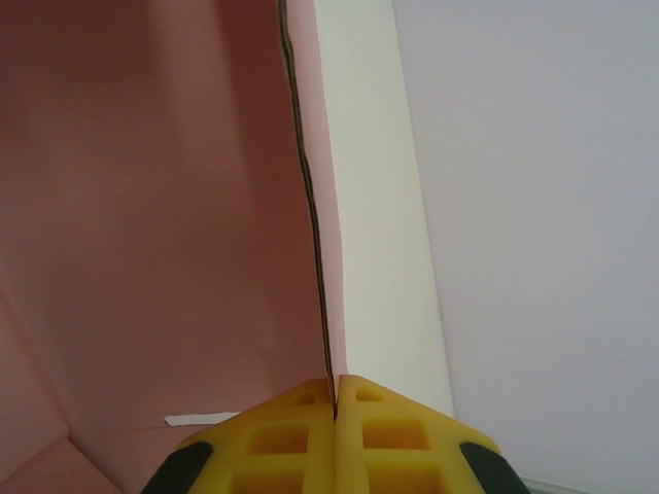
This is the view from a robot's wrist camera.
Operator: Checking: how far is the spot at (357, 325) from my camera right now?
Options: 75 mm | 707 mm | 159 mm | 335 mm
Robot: 335 mm
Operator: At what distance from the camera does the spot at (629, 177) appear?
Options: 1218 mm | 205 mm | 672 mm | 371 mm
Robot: 371 mm
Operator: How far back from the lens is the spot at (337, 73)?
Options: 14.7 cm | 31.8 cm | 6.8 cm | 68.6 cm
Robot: 31.8 cm
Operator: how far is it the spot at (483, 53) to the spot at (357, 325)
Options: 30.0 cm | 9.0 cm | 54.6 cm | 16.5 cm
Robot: 30.0 cm
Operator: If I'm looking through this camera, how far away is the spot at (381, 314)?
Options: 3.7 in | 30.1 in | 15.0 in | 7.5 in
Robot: 15.0 in
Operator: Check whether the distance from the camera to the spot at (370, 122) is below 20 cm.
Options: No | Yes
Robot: No
